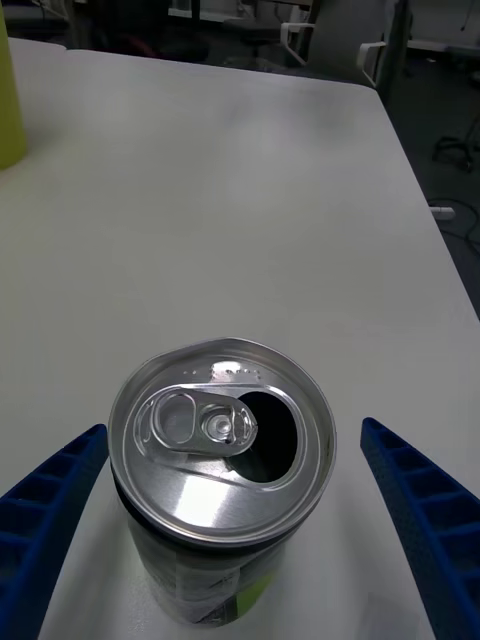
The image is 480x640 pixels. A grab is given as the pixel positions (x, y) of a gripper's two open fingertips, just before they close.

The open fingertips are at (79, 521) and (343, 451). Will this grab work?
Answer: Yes

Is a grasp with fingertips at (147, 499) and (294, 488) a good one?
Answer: No

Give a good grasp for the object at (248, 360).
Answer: [[88, 462], [350, 491]]

